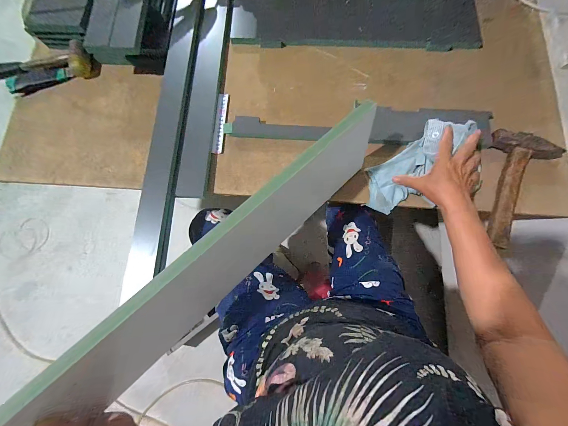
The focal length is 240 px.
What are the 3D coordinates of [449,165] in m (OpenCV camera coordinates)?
(0.289, -0.083, 0.416)

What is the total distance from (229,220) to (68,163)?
44.1 cm

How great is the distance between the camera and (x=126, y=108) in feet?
1.724

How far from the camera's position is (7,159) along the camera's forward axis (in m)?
0.491

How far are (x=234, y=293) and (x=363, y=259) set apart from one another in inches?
10.68

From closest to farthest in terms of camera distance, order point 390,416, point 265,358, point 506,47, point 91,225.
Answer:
1. point 390,416
2. point 265,358
3. point 506,47
4. point 91,225

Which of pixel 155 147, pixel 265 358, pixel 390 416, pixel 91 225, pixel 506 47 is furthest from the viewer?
pixel 91 225

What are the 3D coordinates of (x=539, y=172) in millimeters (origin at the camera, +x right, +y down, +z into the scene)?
(512, -82, 478)

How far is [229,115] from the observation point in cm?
51.4

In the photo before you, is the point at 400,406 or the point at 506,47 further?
the point at 506,47

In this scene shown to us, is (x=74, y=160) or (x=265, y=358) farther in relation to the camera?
(x=74, y=160)

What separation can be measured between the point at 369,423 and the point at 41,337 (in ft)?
4.178

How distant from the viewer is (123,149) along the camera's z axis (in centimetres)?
50.3

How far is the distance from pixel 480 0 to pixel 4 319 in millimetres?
1755

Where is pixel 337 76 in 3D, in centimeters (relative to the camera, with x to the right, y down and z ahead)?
(11.7, -30.0, 52.4)

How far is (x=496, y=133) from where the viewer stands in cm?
48.7

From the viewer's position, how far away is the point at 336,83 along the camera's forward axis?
0.522 metres

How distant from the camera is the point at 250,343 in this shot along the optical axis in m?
0.426

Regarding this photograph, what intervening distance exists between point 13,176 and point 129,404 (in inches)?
31.13

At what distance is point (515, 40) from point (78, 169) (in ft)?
3.169

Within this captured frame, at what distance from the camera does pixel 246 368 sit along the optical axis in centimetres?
40.3

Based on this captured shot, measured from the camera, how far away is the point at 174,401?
90.1 centimetres

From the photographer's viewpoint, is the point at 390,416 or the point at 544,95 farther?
the point at 544,95
